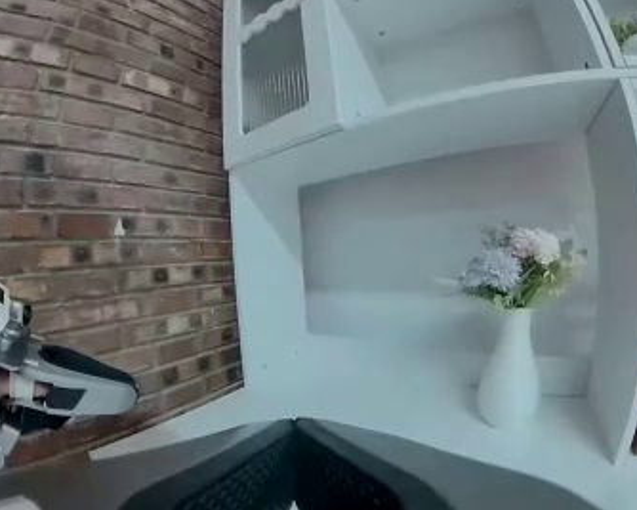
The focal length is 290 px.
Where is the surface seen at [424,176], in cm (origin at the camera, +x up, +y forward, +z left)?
(19.9, 70.4, -26.7)

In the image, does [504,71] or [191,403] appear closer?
[504,71]

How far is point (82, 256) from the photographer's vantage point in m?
0.453

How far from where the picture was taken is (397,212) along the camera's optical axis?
744 mm

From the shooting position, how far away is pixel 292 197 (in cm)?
79.6

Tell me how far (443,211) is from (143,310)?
2.409 ft

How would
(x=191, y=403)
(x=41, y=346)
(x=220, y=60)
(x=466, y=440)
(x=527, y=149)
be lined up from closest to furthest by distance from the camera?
(x=41, y=346) < (x=466, y=440) < (x=527, y=149) < (x=191, y=403) < (x=220, y=60)

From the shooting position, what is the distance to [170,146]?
2.071ft

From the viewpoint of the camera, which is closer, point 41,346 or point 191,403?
point 41,346

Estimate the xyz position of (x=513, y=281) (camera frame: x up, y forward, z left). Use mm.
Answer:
(-34, 370, -279)

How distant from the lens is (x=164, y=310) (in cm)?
59.8

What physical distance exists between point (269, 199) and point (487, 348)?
64.5 centimetres

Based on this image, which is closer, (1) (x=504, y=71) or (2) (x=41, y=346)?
(2) (x=41, y=346)

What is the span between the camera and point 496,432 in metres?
0.380

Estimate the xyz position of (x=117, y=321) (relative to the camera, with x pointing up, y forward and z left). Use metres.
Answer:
(-0.133, 0.500, 0.413)

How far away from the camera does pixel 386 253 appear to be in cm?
76.4

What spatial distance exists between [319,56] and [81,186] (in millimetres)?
511

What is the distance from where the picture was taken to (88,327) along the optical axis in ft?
1.472

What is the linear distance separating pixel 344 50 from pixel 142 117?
0.462 meters

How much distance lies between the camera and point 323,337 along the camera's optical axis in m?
0.767

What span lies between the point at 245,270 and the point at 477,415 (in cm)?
55.5

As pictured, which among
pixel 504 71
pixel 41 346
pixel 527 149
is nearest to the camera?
pixel 41 346

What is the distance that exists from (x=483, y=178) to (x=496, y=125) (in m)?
0.214
